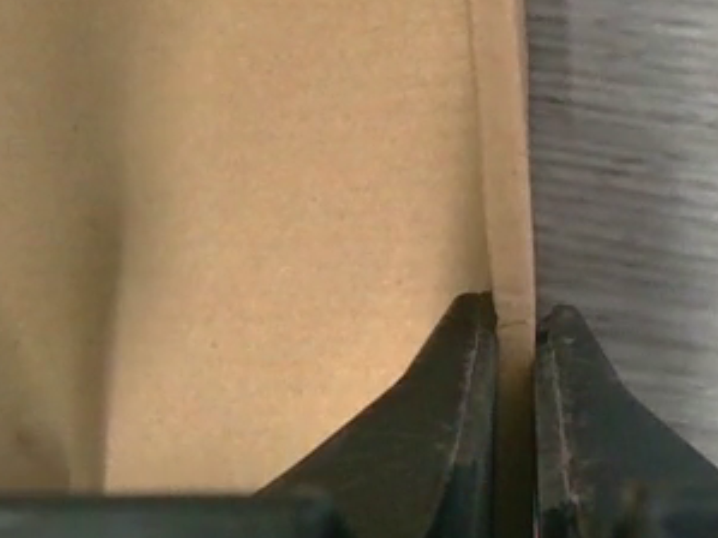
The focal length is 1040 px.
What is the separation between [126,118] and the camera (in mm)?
169

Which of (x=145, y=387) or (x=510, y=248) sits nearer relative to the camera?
(x=510, y=248)

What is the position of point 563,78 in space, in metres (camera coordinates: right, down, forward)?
(0.030, -0.028, 0.146)

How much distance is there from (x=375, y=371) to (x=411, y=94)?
0.139ft

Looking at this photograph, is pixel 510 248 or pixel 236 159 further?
pixel 236 159

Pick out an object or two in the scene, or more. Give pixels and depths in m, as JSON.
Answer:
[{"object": "box", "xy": [8, 44], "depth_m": 0.173}]

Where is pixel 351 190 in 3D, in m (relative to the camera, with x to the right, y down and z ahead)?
(0.000, -0.012, 0.159)

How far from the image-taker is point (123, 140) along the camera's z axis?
170 mm

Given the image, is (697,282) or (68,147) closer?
(697,282)

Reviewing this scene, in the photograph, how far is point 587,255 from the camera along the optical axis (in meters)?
0.15

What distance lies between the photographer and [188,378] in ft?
0.56

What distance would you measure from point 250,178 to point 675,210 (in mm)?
65

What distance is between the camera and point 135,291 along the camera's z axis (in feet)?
0.57

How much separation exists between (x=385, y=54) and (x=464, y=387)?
0.212ft

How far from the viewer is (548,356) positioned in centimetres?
11.9

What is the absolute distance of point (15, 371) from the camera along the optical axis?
181mm

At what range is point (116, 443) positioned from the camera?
6.98 inches
